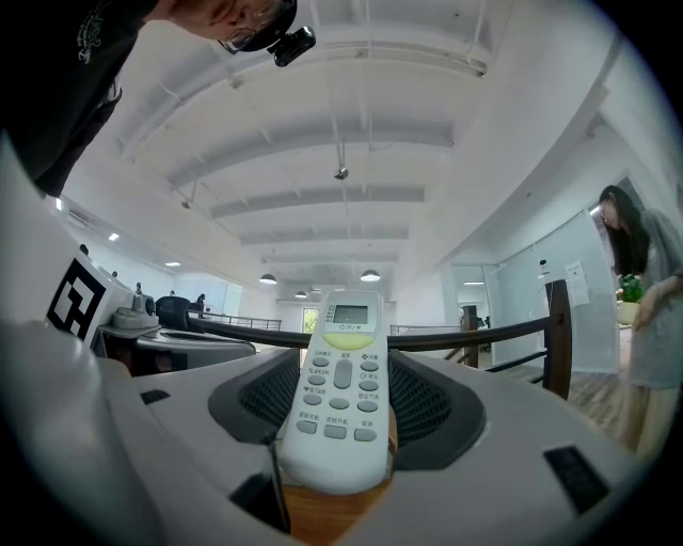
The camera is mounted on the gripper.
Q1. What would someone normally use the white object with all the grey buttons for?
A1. controlling an appliance from a distance

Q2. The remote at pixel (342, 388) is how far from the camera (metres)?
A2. 0.08

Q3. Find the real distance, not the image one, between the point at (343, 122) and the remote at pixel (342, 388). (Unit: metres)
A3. 2.76

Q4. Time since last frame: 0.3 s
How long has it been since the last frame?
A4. It has been 0.3 s since the last frame.

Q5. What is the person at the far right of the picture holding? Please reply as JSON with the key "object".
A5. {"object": "potted plant"}

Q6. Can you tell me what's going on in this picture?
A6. A wide fisheye view shows a white remote control held up close to the camera in a bright white room with a beamed ceiling, with one person leaning in at the top left and another with long dark hair at the right.

